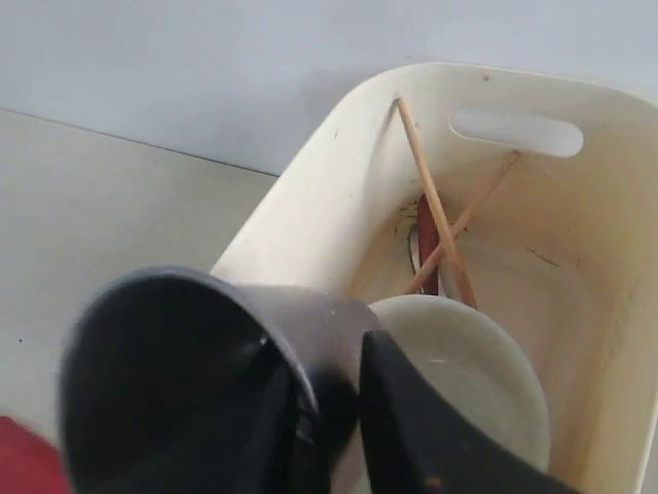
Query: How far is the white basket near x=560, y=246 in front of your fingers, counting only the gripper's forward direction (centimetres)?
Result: 21.7 cm along the approach axis.
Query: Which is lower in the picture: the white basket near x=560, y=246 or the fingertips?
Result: In the picture, the fingertips appear lower than the white basket near x=560, y=246.
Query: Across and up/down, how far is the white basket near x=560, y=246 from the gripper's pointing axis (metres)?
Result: It's 0.159 m right and 0.059 m down in the gripper's frame.
